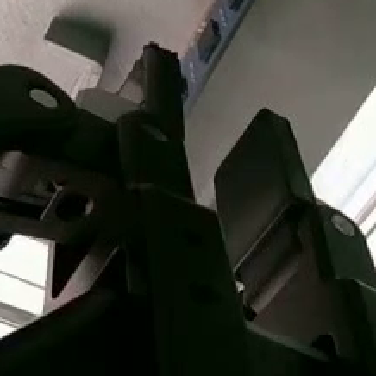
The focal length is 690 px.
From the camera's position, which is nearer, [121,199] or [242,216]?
[121,199]

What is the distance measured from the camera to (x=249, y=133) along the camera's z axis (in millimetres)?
156

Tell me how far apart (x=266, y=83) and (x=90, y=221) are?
99 millimetres

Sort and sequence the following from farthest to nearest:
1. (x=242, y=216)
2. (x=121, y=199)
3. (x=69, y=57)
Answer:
(x=69, y=57) > (x=242, y=216) > (x=121, y=199)

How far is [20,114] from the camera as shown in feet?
0.34

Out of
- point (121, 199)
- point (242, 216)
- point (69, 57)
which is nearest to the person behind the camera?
point (121, 199)

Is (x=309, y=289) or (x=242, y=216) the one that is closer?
(x=309, y=289)

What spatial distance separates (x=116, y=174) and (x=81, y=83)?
79 millimetres

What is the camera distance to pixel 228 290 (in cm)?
8.9

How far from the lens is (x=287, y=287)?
12.1cm

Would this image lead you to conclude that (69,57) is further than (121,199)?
Yes

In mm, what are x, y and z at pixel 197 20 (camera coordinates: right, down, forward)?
(2, -46, 184)

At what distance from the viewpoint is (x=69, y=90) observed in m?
0.18

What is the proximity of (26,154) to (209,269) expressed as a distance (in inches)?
1.31

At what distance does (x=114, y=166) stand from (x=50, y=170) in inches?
0.45

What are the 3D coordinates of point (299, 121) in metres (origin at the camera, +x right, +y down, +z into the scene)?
(0.032, -0.020, 0.202)

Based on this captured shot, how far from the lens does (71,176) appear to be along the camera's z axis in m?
0.11

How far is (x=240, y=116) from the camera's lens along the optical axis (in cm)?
20.1

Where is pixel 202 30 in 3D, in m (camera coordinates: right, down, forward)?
(0.004, -0.042, 0.180)

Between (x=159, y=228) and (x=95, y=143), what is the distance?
26mm

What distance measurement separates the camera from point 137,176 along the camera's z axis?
10.7 cm

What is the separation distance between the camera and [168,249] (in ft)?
0.30

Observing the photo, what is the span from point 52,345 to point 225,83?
13.0cm
